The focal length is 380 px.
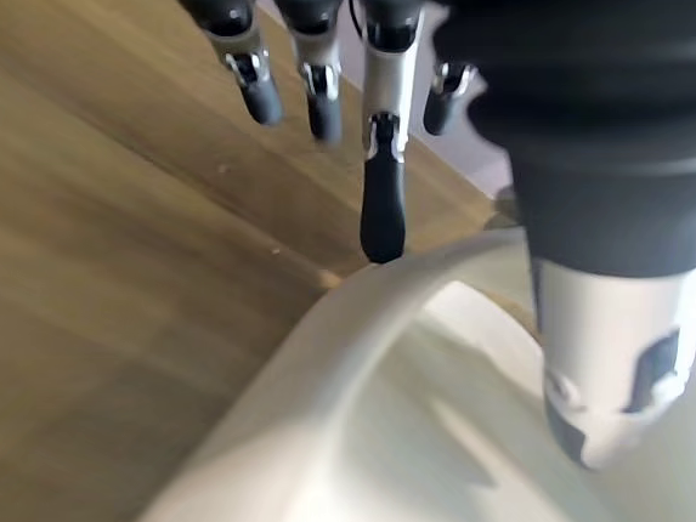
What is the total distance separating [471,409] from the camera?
0.550 feet

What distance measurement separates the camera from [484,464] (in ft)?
0.511

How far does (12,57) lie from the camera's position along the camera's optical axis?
156 mm

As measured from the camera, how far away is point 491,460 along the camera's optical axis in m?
0.158

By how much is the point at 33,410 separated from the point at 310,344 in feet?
0.321

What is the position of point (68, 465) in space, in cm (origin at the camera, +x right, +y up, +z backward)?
(-9.5, -7.0, -13.0)

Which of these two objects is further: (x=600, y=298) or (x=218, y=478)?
(x=218, y=478)

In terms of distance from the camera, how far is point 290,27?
12.4 centimetres

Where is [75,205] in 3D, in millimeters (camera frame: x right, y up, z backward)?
(-109, 22, -157)

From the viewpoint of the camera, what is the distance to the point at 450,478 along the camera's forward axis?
145mm

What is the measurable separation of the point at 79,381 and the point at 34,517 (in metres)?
0.043

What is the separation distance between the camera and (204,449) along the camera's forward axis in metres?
0.125

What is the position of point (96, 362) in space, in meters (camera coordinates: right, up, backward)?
(-0.095, -0.038, -0.145)

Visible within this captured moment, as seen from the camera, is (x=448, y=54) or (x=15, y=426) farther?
(x=15, y=426)

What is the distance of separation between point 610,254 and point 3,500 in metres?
0.178

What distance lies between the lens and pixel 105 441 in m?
0.138

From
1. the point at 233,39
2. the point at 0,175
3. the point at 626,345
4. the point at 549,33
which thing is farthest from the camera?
the point at 0,175

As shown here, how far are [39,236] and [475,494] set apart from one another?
0.641 ft

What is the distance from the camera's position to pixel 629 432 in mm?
84

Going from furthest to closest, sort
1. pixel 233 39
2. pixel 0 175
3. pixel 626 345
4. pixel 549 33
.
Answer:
pixel 0 175 → pixel 233 39 → pixel 626 345 → pixel 549 33

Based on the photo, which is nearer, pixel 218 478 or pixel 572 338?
pixel 572 338

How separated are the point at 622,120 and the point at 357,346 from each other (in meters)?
0.082

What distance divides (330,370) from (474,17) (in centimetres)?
9.0
